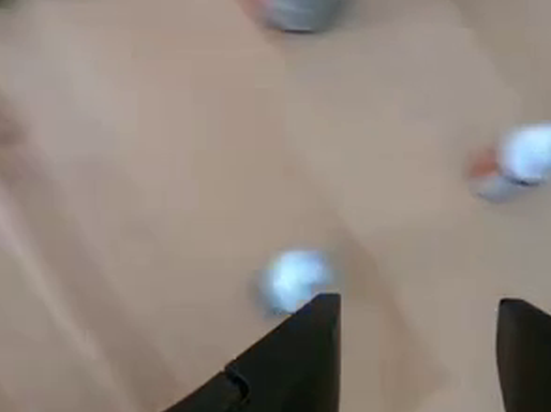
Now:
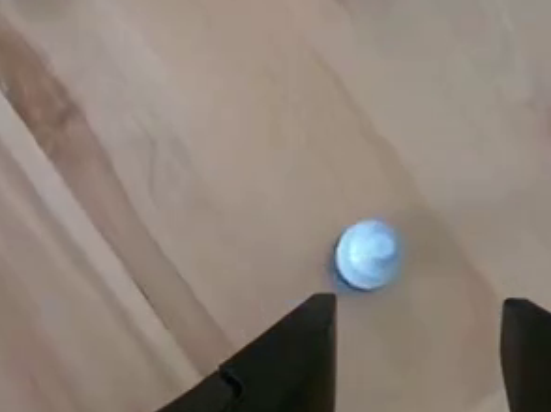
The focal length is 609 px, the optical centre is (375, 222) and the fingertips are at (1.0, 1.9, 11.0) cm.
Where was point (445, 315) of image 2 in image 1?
[366, 339]
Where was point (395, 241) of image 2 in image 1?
[326, 268]
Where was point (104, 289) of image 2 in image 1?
[40, 305]
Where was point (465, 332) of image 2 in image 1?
[384, 355]
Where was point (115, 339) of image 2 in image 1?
[48, 357]
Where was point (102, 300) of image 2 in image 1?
[38, 317]
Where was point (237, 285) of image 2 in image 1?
[171, 305]
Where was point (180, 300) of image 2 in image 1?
[117, 319]
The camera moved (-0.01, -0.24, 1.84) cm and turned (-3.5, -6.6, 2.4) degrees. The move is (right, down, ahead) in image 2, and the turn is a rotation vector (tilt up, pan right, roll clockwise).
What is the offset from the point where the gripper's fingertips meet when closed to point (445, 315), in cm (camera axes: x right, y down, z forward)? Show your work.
Match in image 1: (366, 339)
Lens distortion: small
Without the rotation = (366, 339) rotated by (3.5, 6.6, -2.4) degrees = (440, 300)
Shift in y = 300 - 315 = -15 px
Pixels from centre = 300 - 222 = 78 px
Depth = (focal length * move down - pixels from centre * move ahead) / shift = (609 * (-0.24) - 78 * 1.84) / (-15) = (-146.16 - 143.52) / (-15) = -289.68 / (-15) = 19.3 cm
Right of the camera = (x - centre x) * depth / focal length = (445 - 375) * 19.3 / 609 = 2.2 cm
Down from the camera = (y - centre y) * depth / focal length = (315 - 222) * 19.3 / 609 = 2.9 cm
Offset = (right, down, depth) - fingertips = (2.2, 2.9, 19.3) - (1.0, 1.9, 11.0) = (1.2, 1.0, 8.3) cm
Between the fingers? no
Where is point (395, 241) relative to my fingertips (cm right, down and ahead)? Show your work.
Match in image 1: (326, 268)
Lens distortion: small
Without the rotation = (326, 268) rotated by (3.5, 6.6, -2.4) degrees = (397, 231)
Shift in y = 231 - 241 = -10 px
Pixels from centre = 231 - 222 = 9 px
Depth = (focal length * move down - pixels from centre * move ahead) / shift = (609 * (-0.24) - 9 * 1.84) / (-10) = (-146.16 - 16.56) / (-10) = -162.72 / (-10) = 16.3 cm
Right of the camera = (x - centre x) * depth / focal length = (395 - 375) * 16.3 / 609 = 0.5 cm
Down from the camera = (y - centre y) * depth / focal length = (241 - 222) * 16.3 / 609 = 0.5 cm
Offset = (right, down, depth) - fingertips = (0.5, 0.5, 16.3) - (1.0, 1.9, 11.0) = (-0.5, -1.4, 5.3) cm
Between the fingers? no
